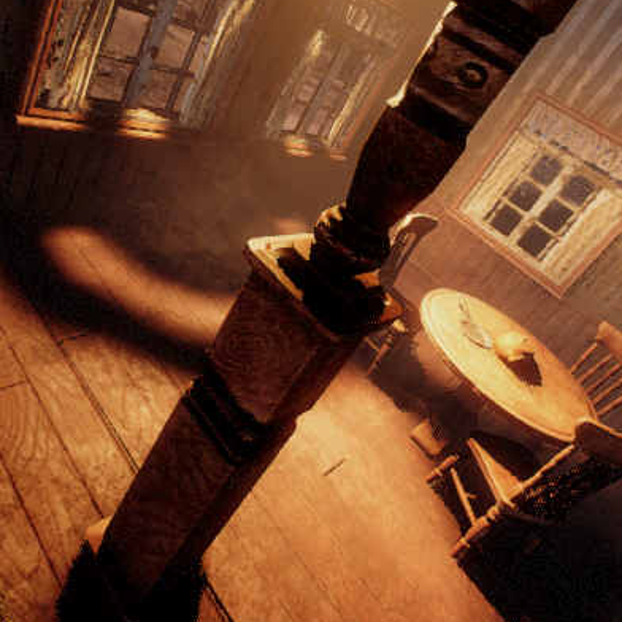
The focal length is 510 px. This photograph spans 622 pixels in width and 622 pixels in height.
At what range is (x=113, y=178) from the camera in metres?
3.67

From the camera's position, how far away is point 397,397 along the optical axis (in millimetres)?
4184

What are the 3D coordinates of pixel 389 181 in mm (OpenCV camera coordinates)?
(184, -312, 1173)

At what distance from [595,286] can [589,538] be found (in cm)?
252

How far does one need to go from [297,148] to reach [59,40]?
8.42 ft

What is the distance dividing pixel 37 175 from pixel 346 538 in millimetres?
2925

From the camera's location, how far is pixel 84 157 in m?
3.37

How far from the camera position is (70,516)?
2.30 meters

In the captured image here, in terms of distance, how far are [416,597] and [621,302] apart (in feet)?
12.8

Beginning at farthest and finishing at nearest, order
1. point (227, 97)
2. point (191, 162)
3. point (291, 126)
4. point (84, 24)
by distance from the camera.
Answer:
point (291, 126), point (191, 162), point (227, 97), point (84, 24)

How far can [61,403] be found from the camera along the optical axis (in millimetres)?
2636

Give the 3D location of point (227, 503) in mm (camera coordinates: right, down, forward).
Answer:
(-290, 637, 1843)

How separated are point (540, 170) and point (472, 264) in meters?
14.7

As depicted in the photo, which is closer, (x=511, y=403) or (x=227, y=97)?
(x=511, y=403)

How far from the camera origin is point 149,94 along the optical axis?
368 inches

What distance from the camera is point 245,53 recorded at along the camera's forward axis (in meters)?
3.58

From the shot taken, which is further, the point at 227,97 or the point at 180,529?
the point at 227,97

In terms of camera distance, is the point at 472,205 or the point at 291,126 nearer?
the point at 472,205

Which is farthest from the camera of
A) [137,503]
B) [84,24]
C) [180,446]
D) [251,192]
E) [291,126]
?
[291,126]

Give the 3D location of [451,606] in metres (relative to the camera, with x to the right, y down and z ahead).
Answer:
(0.74, 1.53, 3.01)

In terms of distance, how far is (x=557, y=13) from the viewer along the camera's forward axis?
0.97 m

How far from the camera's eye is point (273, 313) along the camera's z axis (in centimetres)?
138

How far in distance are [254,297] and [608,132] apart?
5.07 meters
